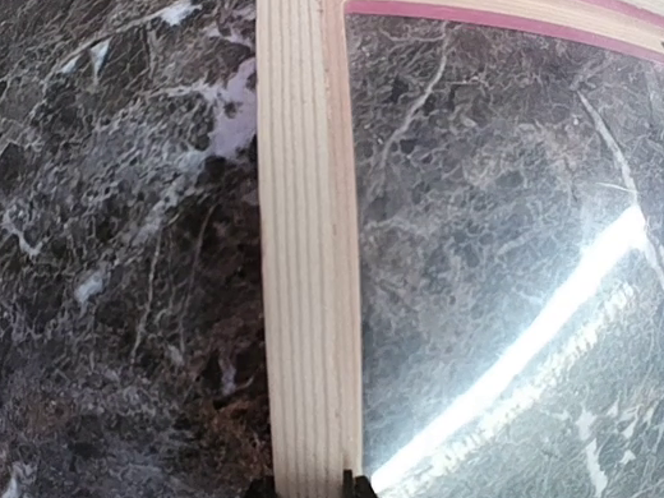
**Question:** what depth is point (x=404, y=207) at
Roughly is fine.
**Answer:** 10 cm

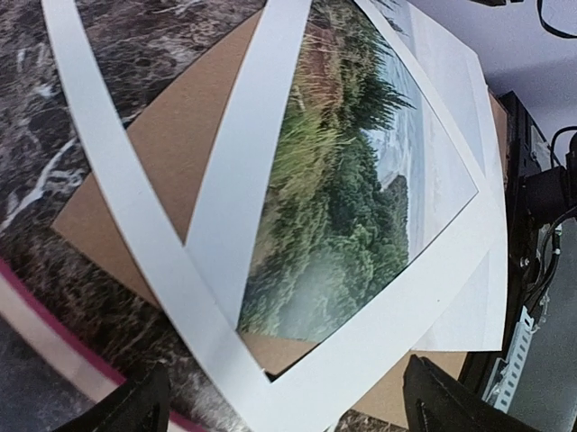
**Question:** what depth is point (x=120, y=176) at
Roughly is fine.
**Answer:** 15 cm

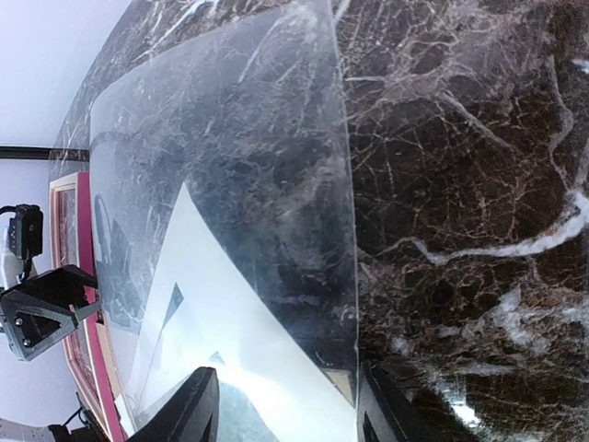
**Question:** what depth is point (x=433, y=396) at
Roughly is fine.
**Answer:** 10 cm

